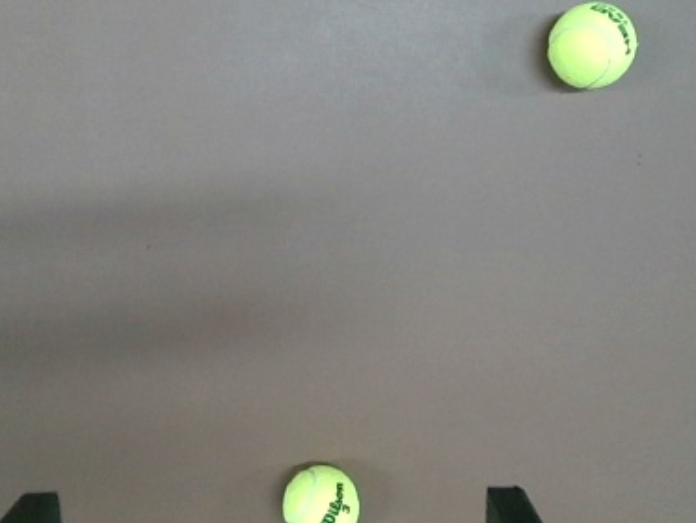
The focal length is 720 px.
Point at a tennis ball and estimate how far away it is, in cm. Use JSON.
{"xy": [592, 38], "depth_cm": 55.0}
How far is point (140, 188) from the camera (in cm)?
61.2
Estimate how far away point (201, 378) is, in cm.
64.9
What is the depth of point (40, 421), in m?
0.65
